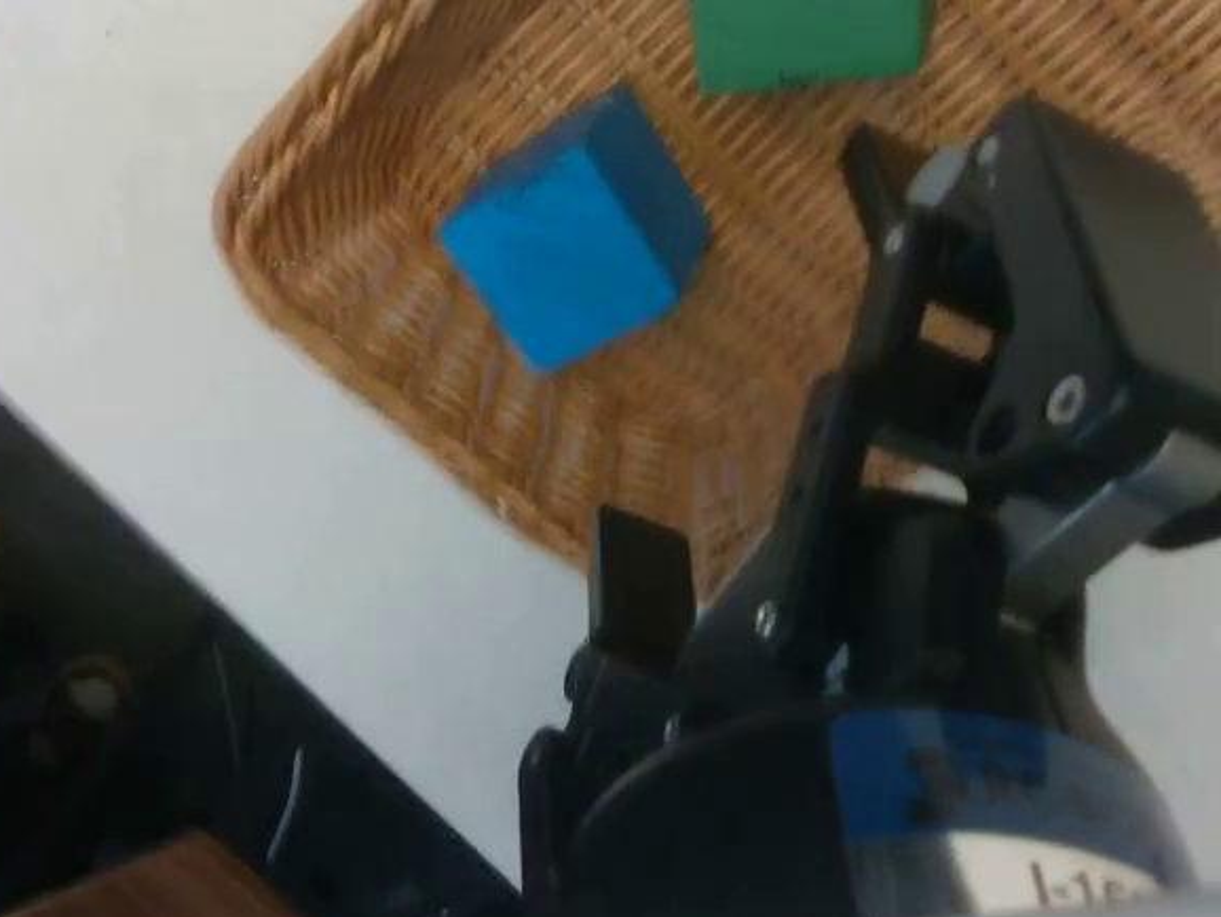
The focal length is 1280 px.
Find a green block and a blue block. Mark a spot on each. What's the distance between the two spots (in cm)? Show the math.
Green block: pixel (753, 43), depth ≈ 28.8 cm
Blue block: pixel (579, 237), depth ≈ 33.0 cm
Gap across the image ≈ 5.0 cm
Depth gap = 33.0 - 28.8 = 4.2 cm
Distance = √(gap across the image² + depth gap²) = √(5.0² + 4.2²) = 6.5 cm
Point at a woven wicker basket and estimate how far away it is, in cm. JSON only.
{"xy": [668, 427], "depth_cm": 42.4}
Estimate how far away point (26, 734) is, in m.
1.97
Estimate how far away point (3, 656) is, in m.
1.90
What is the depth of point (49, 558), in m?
1.76
